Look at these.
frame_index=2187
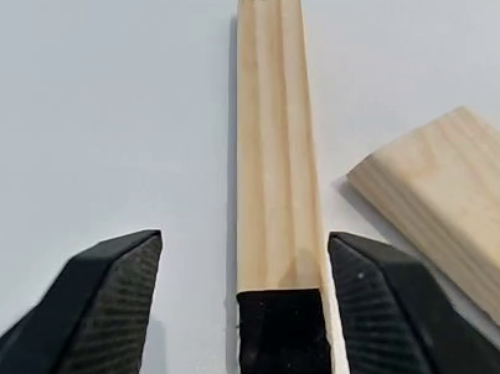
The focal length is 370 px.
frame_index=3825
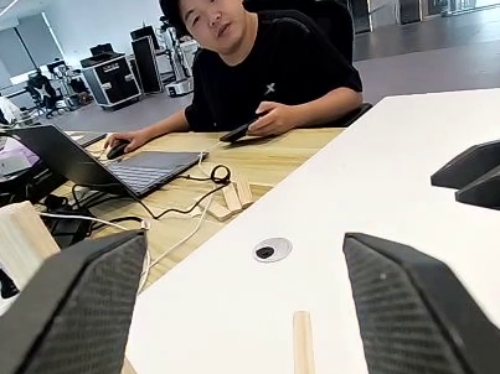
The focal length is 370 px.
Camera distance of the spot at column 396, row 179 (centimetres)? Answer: Approx. 57.0 centimetres
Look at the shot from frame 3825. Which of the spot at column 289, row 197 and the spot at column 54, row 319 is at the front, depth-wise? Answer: The spot at column 54, row 319
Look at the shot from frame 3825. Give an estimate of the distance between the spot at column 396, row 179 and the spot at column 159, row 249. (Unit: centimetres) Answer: Approx. 37.3 centimetres
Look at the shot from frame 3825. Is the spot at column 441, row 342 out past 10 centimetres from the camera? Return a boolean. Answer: False
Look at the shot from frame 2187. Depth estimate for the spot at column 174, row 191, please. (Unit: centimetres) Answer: Approx. 14.0 centimetres
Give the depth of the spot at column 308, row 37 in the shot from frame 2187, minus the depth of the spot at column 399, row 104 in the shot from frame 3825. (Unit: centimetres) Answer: -66.0 centimetres
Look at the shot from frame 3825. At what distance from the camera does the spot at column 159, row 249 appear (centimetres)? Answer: Approx. 56.3 centimetres
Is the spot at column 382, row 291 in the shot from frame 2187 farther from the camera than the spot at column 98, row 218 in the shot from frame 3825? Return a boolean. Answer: False
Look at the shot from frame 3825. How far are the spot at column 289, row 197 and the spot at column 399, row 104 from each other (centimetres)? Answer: Approx. 40.3 centimetres
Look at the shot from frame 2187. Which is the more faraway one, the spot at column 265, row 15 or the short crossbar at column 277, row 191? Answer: The spot at column 265, row 15
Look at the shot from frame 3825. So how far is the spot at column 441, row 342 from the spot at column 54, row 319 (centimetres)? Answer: Approx. 6.0 centimetres
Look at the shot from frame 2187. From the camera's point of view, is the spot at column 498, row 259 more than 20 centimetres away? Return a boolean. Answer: False
